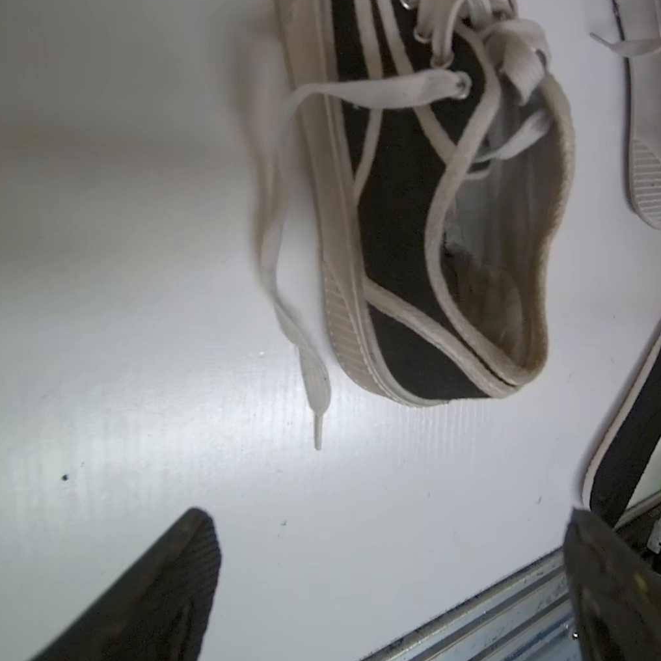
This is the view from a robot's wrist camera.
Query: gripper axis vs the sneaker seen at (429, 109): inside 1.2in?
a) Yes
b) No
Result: b
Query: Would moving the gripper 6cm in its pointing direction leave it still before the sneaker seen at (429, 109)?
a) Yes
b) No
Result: a
